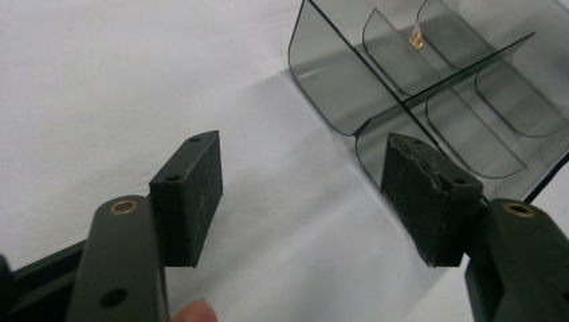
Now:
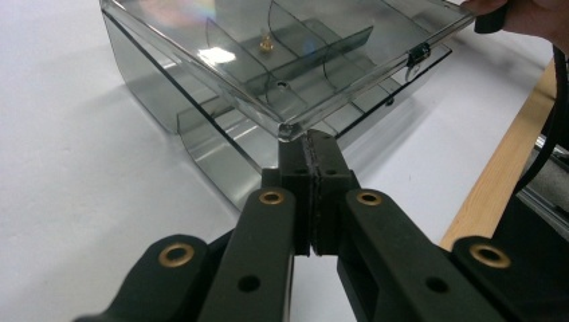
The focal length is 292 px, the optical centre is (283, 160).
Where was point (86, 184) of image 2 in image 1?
[266, 177]
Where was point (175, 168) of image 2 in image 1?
[342, 170]
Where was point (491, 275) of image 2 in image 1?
on the gripper
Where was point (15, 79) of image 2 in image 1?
[189, 54]
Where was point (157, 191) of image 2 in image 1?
[330, 193]
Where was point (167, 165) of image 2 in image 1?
[335, 166]
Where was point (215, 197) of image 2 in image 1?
[382, 207]
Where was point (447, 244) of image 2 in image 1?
out of view
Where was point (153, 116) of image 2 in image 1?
[317, 109]
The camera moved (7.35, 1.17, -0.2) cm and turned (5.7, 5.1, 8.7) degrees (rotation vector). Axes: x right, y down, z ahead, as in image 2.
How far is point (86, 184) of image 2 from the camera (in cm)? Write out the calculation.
Same point in image 1: (266, 177)
Lens distortion: small
Corrected for the turn = (266, 177) rotated by (-5.7, -5.1, -8.7) degrees = (245, 211)
Disparity in x = 245 - 86 = 159 px
Pixels from centre = 245 - 283 = -38 px
Depth = (focal length × move right - pixels from centre × move ahead) / disparity = (292 × 7.35 - (-38) × (-0.2)) / 159 = (2146.2 - 7.6) / 159 = 2138.6 / 159 = 13.5 cm
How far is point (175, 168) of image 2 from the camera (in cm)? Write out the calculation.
Same point in image 1: (342, 170)
Lens distortion: small
Corrected for the turn = (342, 170) rotated by (-5.7, -5.1, -8.7) degrees = (319, 192)
Disparity in x = 319 - 175 = 144 px
Pixels from centre = 319 - 283 = 36 px
Depth = (focal length × move right - pixels from centre × move ahead) / disparity = (292 × 7.35 - 36 × (-0.2)) / 144 = (2146.2 - (-7.2)) / 144 = 2153.4 / 144 = 15.0 cm
